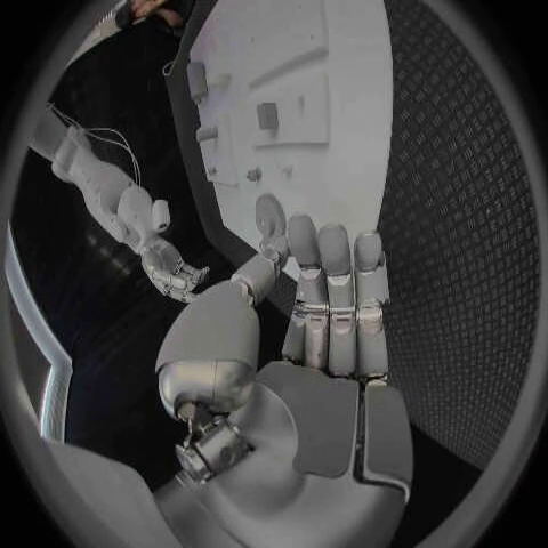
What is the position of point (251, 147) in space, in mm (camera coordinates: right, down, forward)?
(-35, -143, 188)

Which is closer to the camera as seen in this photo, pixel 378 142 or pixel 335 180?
pixel 378 142

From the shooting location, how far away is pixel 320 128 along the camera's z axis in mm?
106

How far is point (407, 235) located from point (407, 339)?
9.7cm

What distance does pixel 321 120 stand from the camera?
0.102 meters

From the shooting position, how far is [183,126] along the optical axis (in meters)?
0.370

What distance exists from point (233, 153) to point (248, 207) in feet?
0.269

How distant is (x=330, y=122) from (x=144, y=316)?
4.844ft

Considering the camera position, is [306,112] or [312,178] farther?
[312,178]

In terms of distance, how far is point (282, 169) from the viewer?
15.1cm

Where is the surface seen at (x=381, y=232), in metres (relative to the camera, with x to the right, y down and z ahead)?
(0.095, -0.031, 0.119)

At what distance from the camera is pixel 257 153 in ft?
0.612

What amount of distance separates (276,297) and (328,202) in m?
0.223

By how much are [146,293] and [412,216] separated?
5.662ft

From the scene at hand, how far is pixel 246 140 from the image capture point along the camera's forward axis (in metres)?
0.189

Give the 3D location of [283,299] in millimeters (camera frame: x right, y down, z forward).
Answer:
(14, 41, 320)

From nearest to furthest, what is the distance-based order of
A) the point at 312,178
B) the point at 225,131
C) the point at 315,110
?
the point at 315,110, the point at 312,178, the point at 225,131

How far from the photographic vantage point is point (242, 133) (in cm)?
18.5

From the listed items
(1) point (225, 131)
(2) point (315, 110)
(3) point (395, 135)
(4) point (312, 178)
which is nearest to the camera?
(3) point (395, 135)

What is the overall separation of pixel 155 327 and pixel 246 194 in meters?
1.123

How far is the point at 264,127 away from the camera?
126 millimetres

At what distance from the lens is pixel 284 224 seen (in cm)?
20.3

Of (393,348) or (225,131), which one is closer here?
(393,348)
